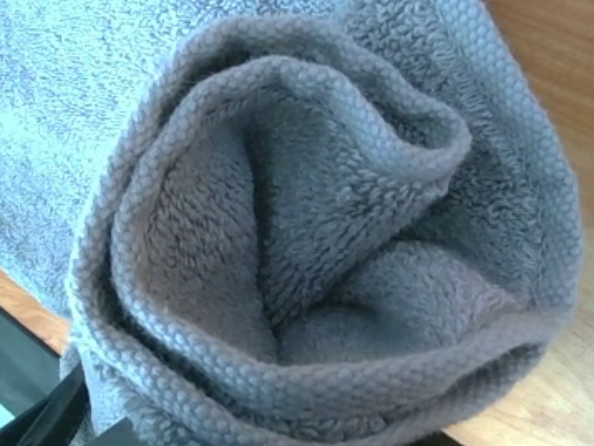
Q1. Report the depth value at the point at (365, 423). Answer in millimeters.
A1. Approx. 79 millimeters.

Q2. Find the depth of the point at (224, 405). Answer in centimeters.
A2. Approx. 7.7 centimeters.

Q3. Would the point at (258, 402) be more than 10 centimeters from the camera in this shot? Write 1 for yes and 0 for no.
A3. 0

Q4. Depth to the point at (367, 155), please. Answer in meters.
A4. Approx. 0.099 meters.

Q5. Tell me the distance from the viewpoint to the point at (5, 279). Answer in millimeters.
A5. Approx. 319 millimeters.

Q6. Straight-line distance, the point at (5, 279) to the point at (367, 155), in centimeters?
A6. Approx. 27.3 centimeters.

